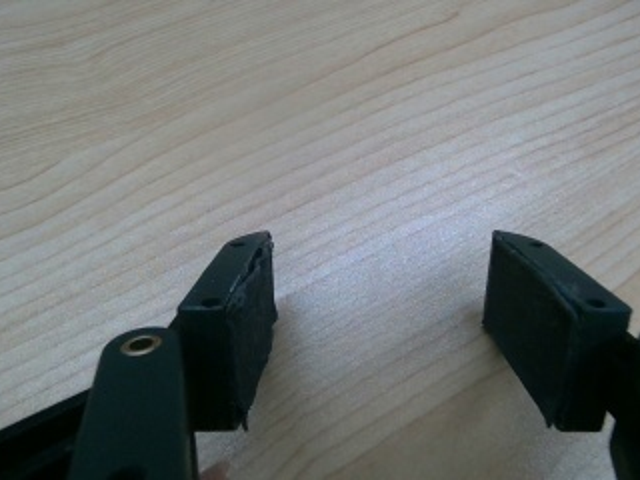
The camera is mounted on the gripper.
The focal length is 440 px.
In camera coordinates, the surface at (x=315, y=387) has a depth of 0.101 metres.
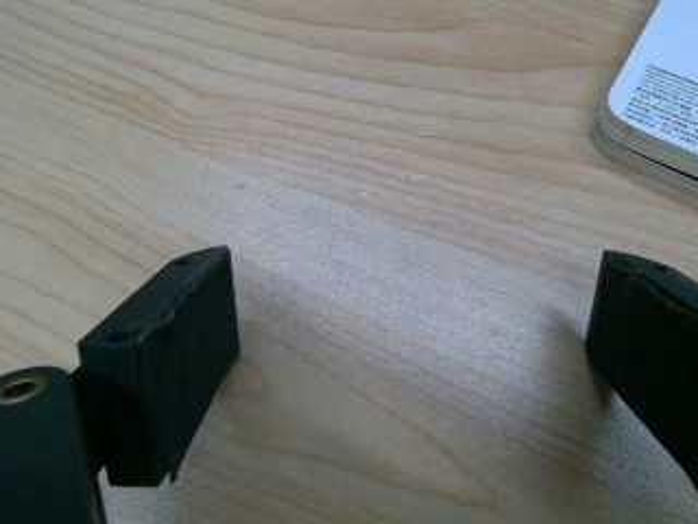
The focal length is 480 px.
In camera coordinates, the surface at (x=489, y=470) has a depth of 0.090 metres.
